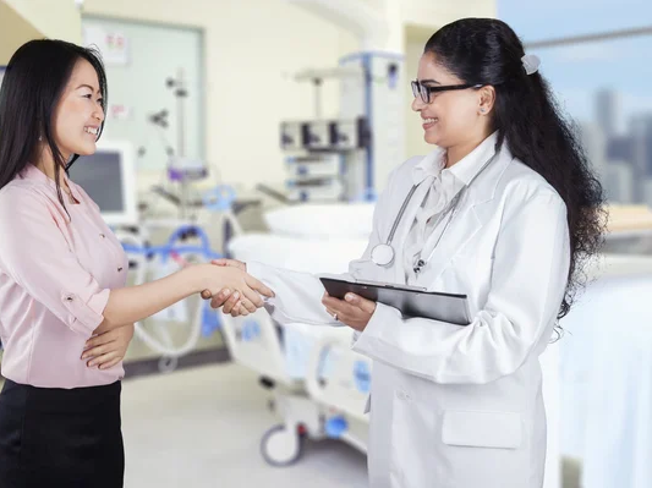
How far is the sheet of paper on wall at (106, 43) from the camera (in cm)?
506.6
